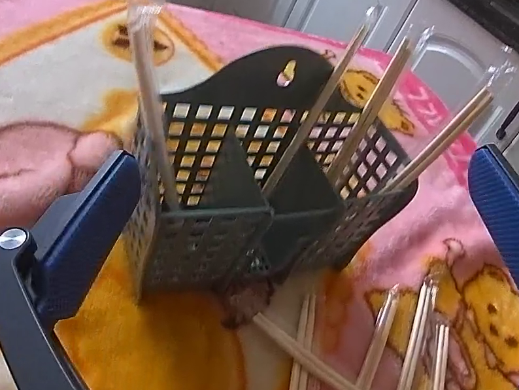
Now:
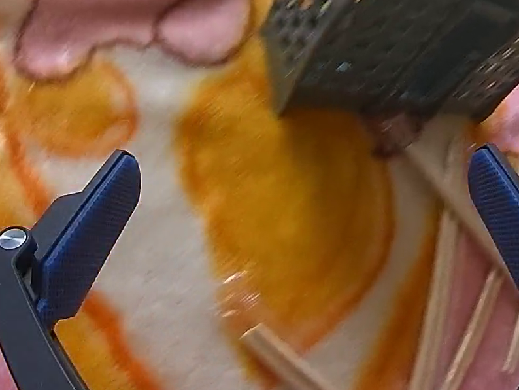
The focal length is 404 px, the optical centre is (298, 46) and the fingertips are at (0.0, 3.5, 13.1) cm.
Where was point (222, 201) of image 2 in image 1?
[100, 376]
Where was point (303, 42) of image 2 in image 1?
[139, 256]
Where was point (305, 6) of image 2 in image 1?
[137, 225]
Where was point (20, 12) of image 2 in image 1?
out of view
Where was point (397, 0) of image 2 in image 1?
[198, 233]
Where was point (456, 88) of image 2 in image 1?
[298, 258]
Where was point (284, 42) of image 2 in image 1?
[131, 247]
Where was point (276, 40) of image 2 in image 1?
[128, 242]
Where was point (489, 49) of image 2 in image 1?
[316, 233]
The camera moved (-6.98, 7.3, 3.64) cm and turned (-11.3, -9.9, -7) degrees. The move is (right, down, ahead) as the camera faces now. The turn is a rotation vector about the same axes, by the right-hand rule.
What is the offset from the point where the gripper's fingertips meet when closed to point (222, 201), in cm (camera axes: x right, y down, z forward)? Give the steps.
Same point in image 1: (100, 376)
Lens distortion: too large to triangulate
Depth by eye ≈ 16.6 cm
Right of the camera ≈ -3.3 cm
Down from the camera ≈ 6.8 cm
Offset = (right, down, depth) - fingertips = (-3.3, 6.8, 16.6) - (0.0, 3.5, 13.1) = (-3.3, 3.3, 3.5) cm
Would closing now pinch that exact spot? no
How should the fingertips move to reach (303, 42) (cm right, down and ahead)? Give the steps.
Same point in image 1: (139, 256)
Lens distortion: too large to triangulate
Depth by eye ≈ 19.9 cm
Right of the camera = (x - centre x) × depth / focal length = (303 - 298) × 19.9 / 404 = 0.2 cm
Down from the camera = (y - centre y) × depth / focal length = (42 - 46) × 19.9 / 404 = -0.2 cm
Offset = (right, down, depth) - fingertips = (0.2, -0.2, 19.9) - (0.0, 3.5, 13.1) = (0.2, -3.7, 6.8) cm
Would closing now pinch that exact spot? no
